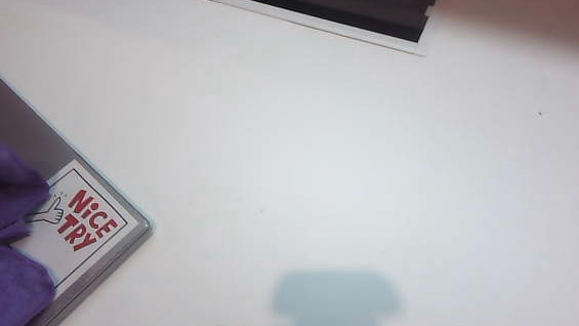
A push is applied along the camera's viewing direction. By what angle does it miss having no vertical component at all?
62 degrees
